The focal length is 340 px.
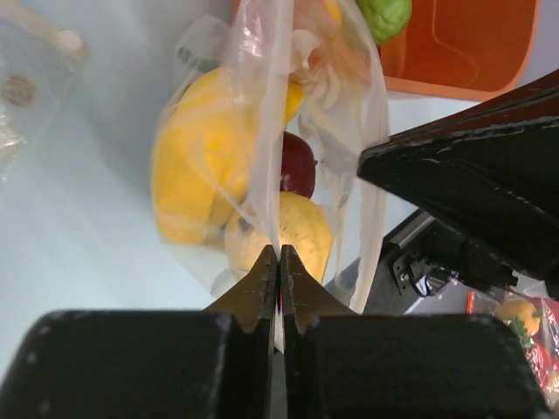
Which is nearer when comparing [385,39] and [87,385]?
[87,385]

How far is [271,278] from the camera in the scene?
106 millimetres

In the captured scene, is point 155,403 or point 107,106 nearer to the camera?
point 155,403

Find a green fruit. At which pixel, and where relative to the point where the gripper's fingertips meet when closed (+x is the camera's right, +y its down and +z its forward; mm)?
(384, 16), offset (103, -205, 185)

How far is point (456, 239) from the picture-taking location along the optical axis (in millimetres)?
517

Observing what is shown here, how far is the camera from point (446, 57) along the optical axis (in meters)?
0.375

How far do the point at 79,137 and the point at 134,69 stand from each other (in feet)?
0.257

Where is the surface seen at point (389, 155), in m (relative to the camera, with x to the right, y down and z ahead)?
(0.043, -0.020, 0.137)

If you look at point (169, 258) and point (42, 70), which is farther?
point (169, 258)

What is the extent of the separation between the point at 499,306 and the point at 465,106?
1.338 ft

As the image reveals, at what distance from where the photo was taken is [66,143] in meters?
0.291

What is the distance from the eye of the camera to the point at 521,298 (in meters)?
0.683

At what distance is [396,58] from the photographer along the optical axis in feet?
1.408

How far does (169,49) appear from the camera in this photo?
12.64 inches

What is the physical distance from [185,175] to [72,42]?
17.3 cm

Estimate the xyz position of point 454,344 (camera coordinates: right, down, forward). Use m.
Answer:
(0.017, 0.013, 0.032)

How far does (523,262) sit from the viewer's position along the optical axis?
123 mm

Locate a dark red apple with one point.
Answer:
(297, 164)

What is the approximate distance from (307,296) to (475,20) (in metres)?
0.392
